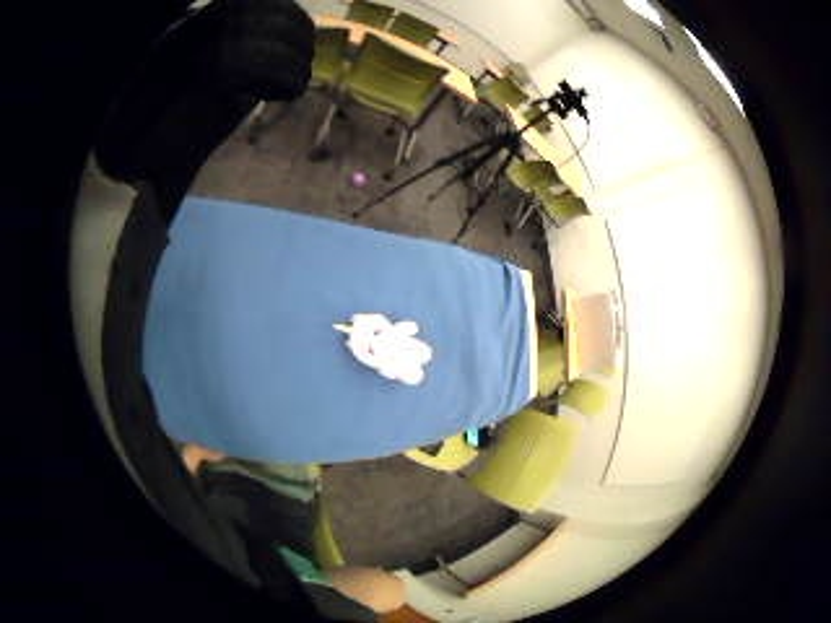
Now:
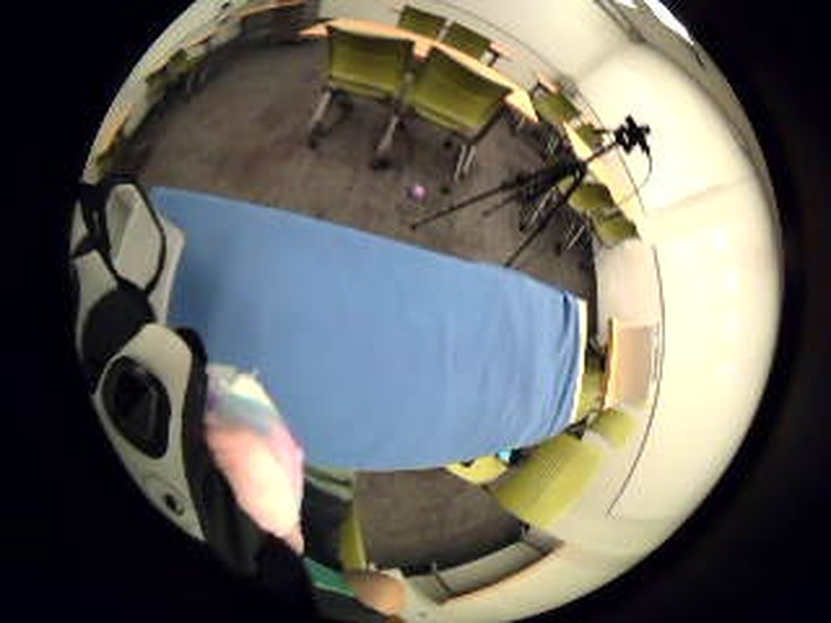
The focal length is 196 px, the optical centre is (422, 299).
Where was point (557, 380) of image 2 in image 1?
[505, 353]
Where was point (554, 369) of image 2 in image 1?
[500, 342]
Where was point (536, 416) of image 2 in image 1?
[488, 394]
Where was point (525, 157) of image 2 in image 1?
[472, 142]
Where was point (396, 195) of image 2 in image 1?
[336, 185]
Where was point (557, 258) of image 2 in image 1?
[508, 239]
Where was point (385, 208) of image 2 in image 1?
[325, 198]
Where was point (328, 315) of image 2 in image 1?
[241, 298]
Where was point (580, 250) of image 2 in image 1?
[532, 230]
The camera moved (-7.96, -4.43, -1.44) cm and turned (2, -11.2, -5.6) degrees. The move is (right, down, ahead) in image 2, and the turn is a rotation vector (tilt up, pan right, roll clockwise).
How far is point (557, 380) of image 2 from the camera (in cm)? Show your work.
Same point in image 1: (505, 353)
Lens distortion: too large to triangulate
Estimated depth ≈ 49.3 cm
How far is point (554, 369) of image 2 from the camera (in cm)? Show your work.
Same point in image 1: (500, 342)
Lens distortion: too large to triangulate
Estimated depth ≈ 49.1 cm
